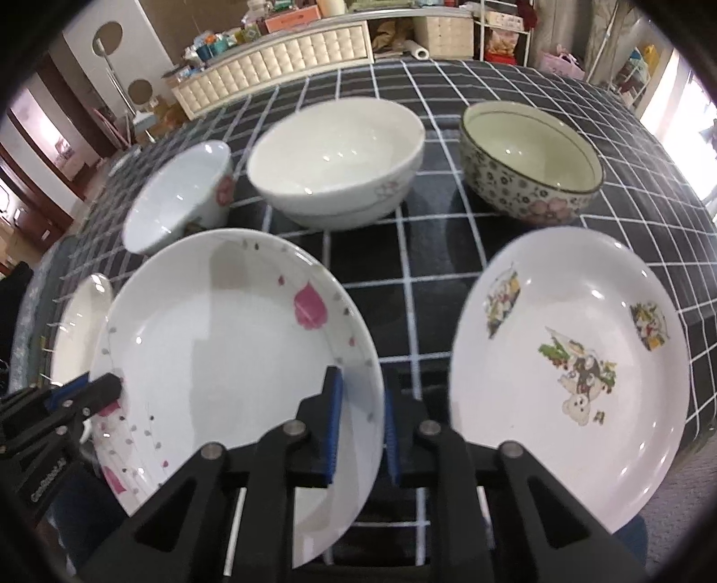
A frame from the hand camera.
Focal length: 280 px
Of the point at (x=237, y=178) and the point at (x=228, y=432), the more remote from the camera is the point at (x=237, y=178).
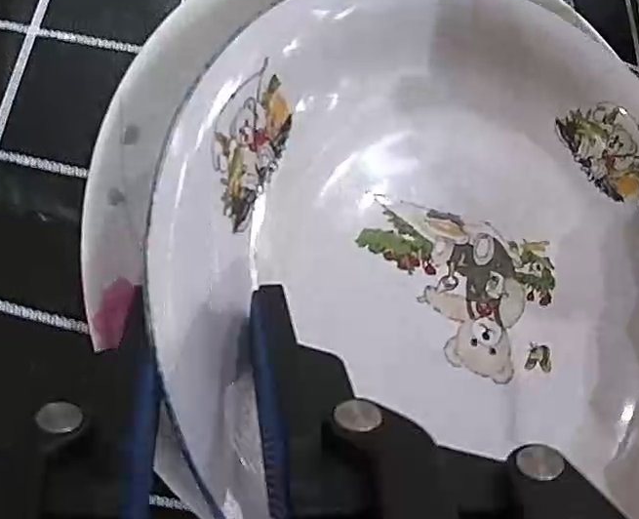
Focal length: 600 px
Of the point at (x=311, y=100) and the point at (x=586, y=239), the more remote from the camera is the point at (x=586, y=239).
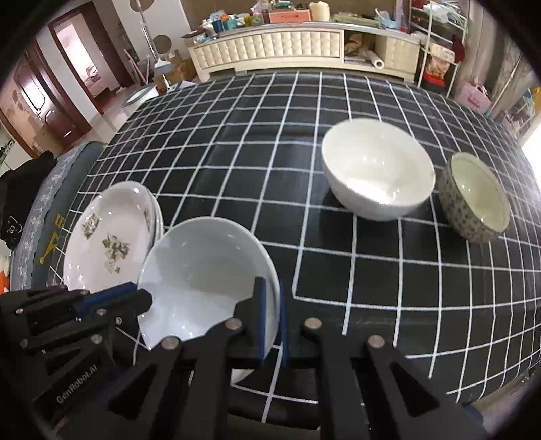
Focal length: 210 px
Of the point at (x=143, y=273) and the point at (x=311, y=302), the more remote from the camera is the point at (x=311, y=302).
